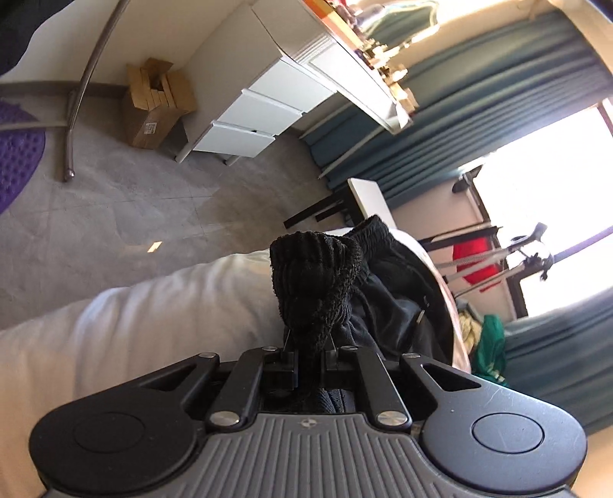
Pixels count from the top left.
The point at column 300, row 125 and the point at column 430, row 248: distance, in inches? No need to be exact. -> ~53 in
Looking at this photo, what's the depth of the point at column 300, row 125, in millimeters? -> ~1915 mm
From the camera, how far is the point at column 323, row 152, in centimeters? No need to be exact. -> ~204 cm
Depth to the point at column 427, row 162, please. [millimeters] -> ~1726 mm
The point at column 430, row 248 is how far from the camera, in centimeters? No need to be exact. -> ~116 cm
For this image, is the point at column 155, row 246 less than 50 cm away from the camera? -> no
